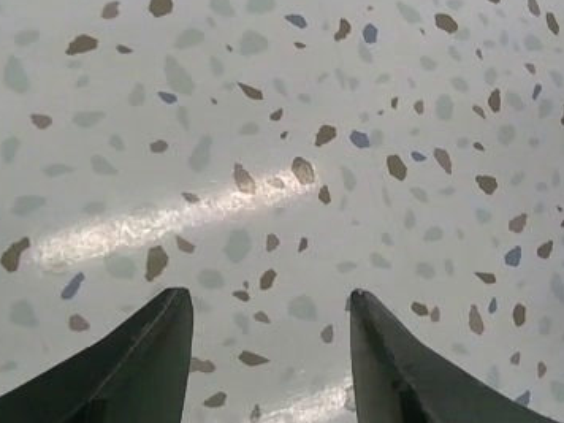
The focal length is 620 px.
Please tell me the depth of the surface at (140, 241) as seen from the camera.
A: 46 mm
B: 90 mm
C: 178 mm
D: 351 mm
D

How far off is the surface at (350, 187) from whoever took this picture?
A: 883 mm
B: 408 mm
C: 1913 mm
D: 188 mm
B

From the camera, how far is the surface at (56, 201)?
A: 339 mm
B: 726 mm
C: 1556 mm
A

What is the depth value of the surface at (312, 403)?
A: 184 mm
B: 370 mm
B

